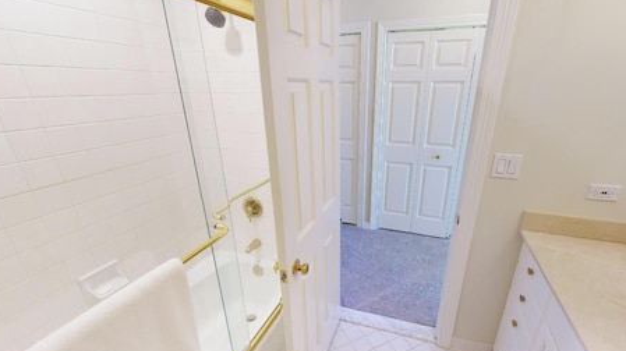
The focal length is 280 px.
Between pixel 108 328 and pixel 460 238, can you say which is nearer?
pixel 108 328

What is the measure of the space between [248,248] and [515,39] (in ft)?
5.89

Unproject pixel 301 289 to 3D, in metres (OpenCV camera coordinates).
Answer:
(-0.04, 0.47, 1.10)

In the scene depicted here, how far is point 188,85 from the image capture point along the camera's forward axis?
180 centimetres

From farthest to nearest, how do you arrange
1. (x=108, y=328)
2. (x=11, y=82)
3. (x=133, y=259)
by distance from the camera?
(x=133, y=259), (x=11, y=82), (x=108, y=328)

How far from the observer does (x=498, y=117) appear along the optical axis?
1176 millimetres

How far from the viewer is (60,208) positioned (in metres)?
1.36

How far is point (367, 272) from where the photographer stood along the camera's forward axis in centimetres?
231

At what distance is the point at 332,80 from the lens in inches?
50.6

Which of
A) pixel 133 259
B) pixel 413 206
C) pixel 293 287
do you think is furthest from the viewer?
pixel 413 206

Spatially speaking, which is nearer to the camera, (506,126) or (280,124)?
(280,124)

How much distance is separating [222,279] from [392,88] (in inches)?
84.2

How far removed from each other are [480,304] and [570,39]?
132 cm

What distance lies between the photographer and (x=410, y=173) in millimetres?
2741

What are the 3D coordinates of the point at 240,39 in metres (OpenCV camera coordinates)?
(-0.38, -0.74, 1.67)

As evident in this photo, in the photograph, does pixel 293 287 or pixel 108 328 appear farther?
pixel 293 287

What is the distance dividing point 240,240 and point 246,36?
1.24m

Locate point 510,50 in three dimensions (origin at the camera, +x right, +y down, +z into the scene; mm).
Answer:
(815, -500, 1106)

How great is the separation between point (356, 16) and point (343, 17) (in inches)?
4.5

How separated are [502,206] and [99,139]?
199cm

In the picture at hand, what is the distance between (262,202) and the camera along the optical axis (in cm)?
186

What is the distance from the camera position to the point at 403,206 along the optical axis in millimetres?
2868

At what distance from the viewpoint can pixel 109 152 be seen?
60.3 inches
